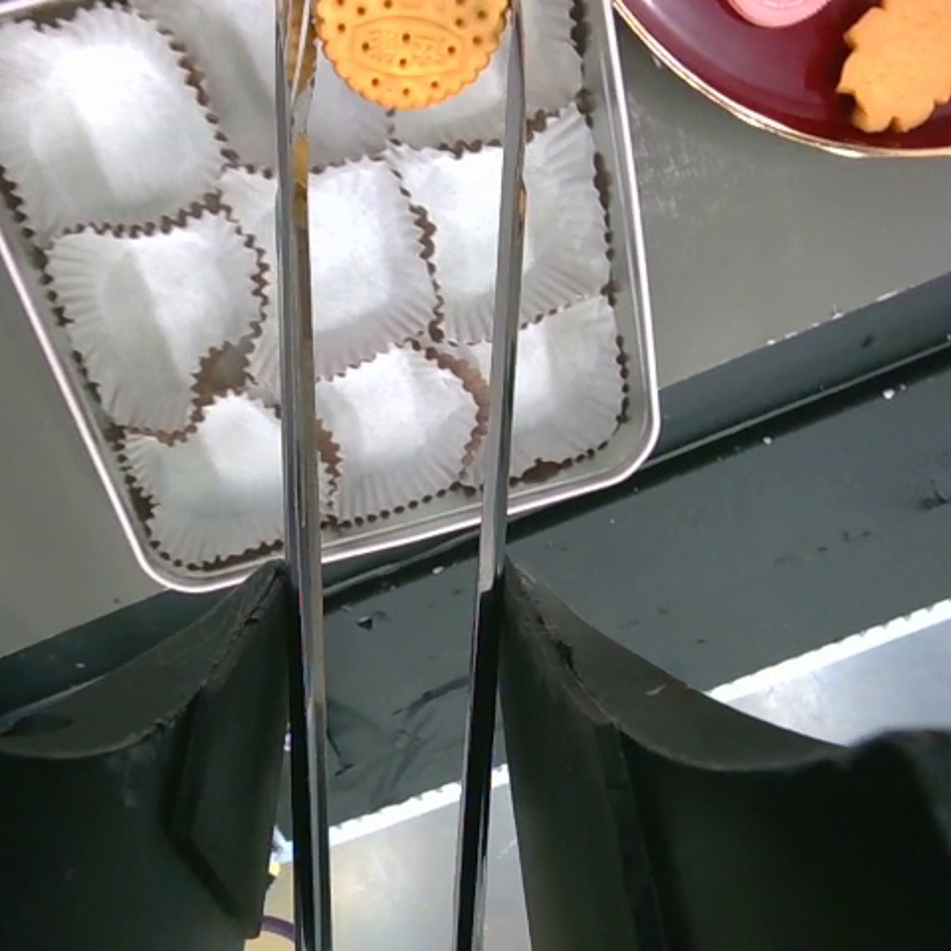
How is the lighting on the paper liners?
The light is bright, leaving some of the white paper looking washed out.

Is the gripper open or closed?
It's open.

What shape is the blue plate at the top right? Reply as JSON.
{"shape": "round", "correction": "The plate is dark red, not blue."}

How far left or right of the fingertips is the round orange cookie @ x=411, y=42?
0.3cm to the right

